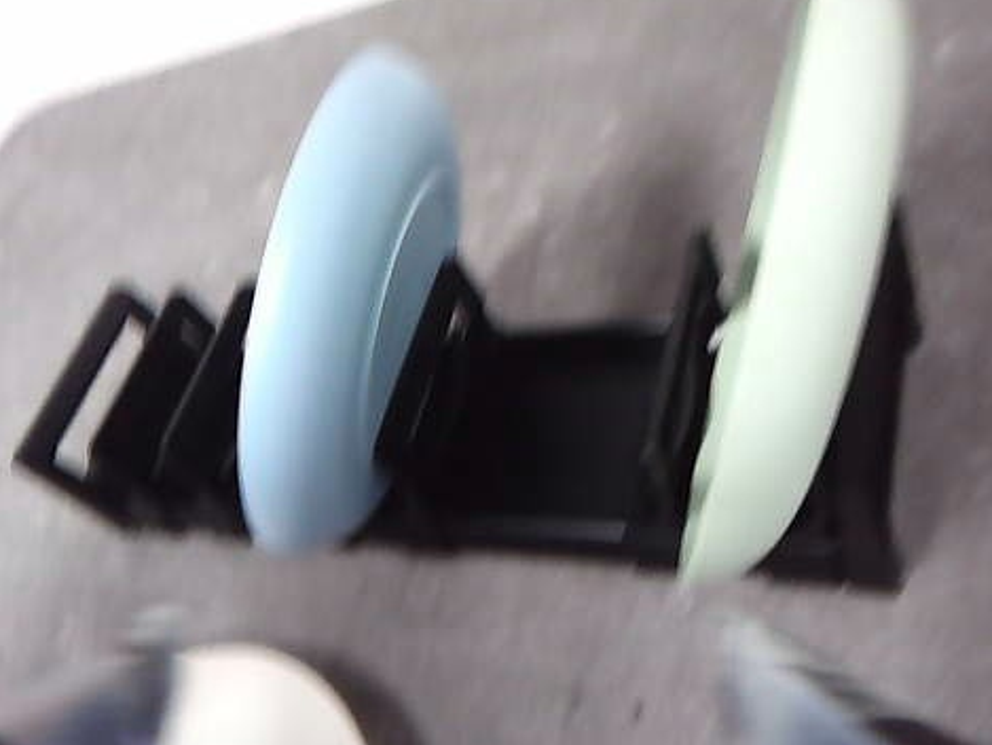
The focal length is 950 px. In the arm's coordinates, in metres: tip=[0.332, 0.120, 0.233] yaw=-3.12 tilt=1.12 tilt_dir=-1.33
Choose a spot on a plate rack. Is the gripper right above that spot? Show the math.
Plate rack: pixel (555, 449)
Spot straight below the gripper: below the picture
Offset right in the picture ≈ -0.042 m
Offset up in the picture ≈ 0.207 m
Picture right, in the arm's axes = (cos(yaw), sin(yaw)) = (cos(-3.12), sin(-3.12)) = (-1.000, -0.022)
Picture up, in the arm's axes = (-sin(yaw), cos(yaw)) = (0.022, -1.000)
Move = offset right · picture right + offset up · picture up = -0.042 · (-1.000, -0.022) + 0.207 · (0.022, -1.000) = (0.047, -0.206) m
New position = tip + move = (0.332, 0.120) + (0.047, -0.206) = (0.379, -0.086) m
Length of the move = √(0.047² + (-0.206)²) = 0.211 m
Lined up (within 0.02 m)? 0.211 ≥ 0.02, so no
